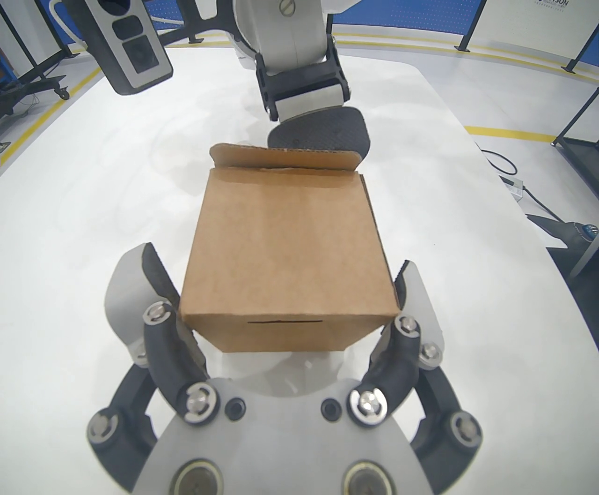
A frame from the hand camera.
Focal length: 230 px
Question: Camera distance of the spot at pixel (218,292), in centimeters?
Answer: Close to 8.2 cm.

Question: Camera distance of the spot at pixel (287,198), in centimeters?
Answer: Close to 10.6 cm.

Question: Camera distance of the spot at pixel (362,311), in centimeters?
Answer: Close to 7.9 cm.

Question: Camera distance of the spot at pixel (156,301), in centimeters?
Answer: Close to 8.6 cm.

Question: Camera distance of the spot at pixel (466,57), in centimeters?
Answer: Close to 207.7 cm.

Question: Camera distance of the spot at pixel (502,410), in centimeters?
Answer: Close to 12.8 cm.

